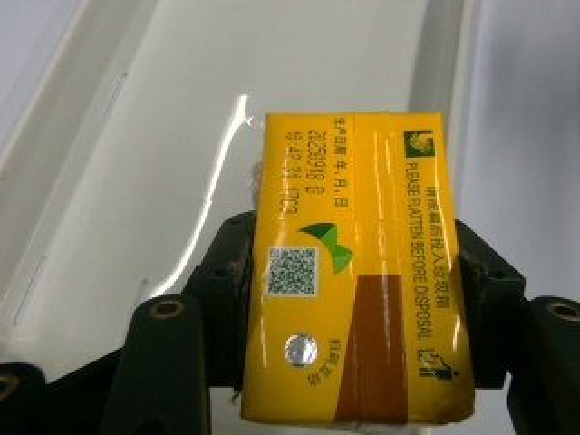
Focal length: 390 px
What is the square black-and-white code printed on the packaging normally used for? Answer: Scanning with a phone
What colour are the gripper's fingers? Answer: The gripper's fingers are black.
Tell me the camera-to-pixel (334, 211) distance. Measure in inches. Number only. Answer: 3.3
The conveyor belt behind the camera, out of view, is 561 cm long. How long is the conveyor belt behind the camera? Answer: The conveyor belt is 561 cm long.
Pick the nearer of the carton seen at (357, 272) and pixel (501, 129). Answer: carton seen at (357, 272)
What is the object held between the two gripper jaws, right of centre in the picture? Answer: A small drink carton
